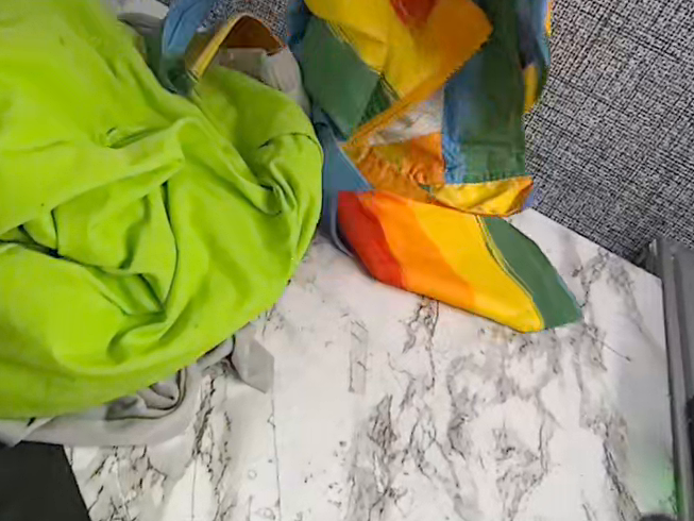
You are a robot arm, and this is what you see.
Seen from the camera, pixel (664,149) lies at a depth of 74.4 centimetres.
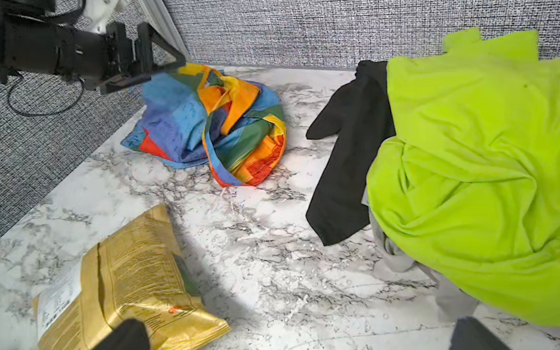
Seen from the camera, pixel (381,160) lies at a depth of 39.5 centimetres.
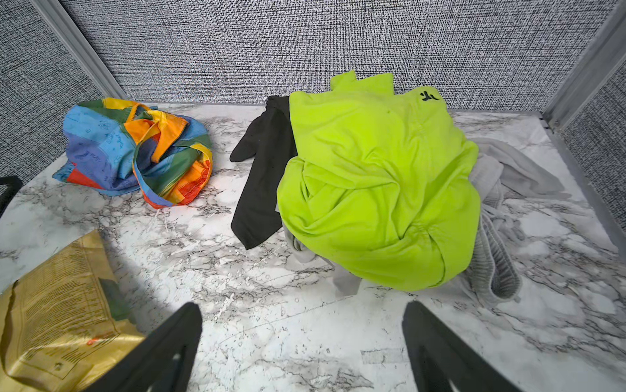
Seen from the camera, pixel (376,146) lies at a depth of 30.7 centimetres.
